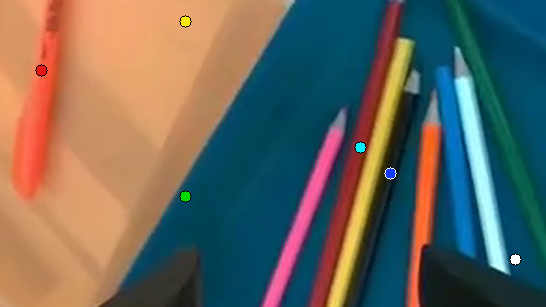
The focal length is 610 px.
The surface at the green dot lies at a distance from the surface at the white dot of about 0.139 m.
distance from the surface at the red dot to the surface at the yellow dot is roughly 0.085 m
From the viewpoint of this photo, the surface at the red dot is 0.317 m away.
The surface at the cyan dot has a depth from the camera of 0.268 m.
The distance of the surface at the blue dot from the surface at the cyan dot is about 0.017 m.
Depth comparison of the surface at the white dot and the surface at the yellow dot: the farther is the surface at the yellow dot.
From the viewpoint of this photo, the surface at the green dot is 0.238 m away.
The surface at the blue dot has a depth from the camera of 0.264 m.
